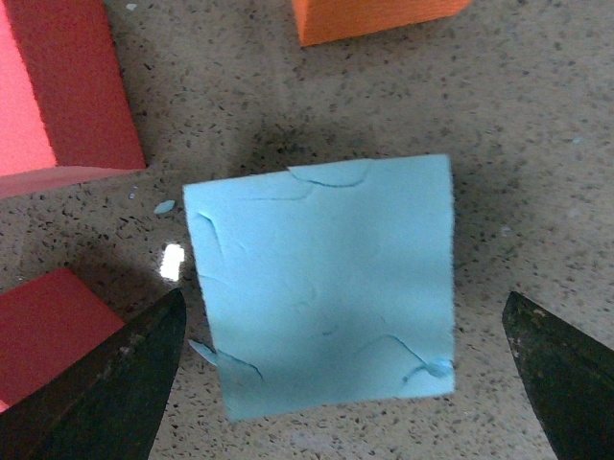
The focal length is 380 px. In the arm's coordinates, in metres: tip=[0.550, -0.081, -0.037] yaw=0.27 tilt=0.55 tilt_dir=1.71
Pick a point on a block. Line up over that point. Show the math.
Block: pixel (67, 126)
Spot straight below the gripper: (345, 304)
Offset right in the picture ≈ -0.069 m
Offset up in the picture ≈ 0.043 m
Picture right, in the arm's axes = (cos(yaw), sin(yaw)) = (cos(0.27), sin(0.27)) = (0.964, 0.267)
Picture up, in the arm's axes = (-sin(yaw), cos(yaw)) = (-0.267, 0.964)
Move = offset right × picture right + offset up × picture up = -0.069 × (0.964, 0.267) + 0.043 × (-0.267, 0.964) = (-0.078, 0.023) m
Goal = tip + move = (0.550, -0.081) + (-0.078, 0.023) = (0.472, -0.058) m
Length of the move = √((-0.078)² + 0.023²) = 0.081 m
Lined up already (within 0.02 m)? 0.081 ≥ 0.02, so no
